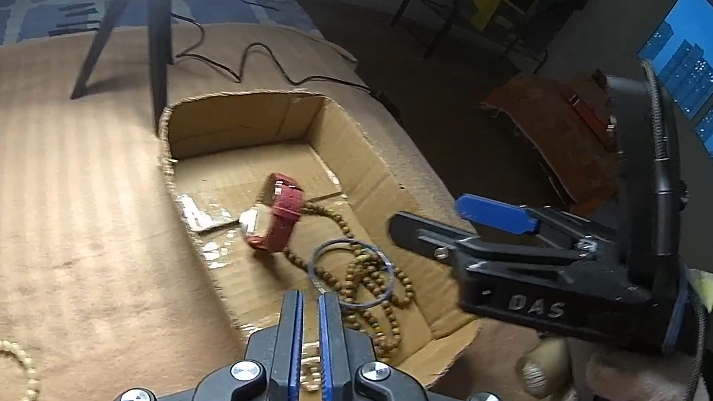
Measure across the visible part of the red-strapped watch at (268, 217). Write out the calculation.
True size ≈ 5.7 cm
Opposite edges: (255, 248), (287, 176)
Apparent size = sqrt((287 - 255)^2 + (248 - 176)^2) = 79 px
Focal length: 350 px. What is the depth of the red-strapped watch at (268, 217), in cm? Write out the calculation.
Distance from the camera = focal length * true size / apparent size = 350 * 5.7 / 79 = 25.3 cm
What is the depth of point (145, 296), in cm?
22.7
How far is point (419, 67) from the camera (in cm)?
159.9
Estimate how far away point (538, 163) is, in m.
1.45
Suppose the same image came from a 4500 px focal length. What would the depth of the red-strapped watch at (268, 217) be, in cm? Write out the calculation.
Distance from the camera = focal length * true size / apparent size = 4500 * 5.7 / 79 = 324.7 cm
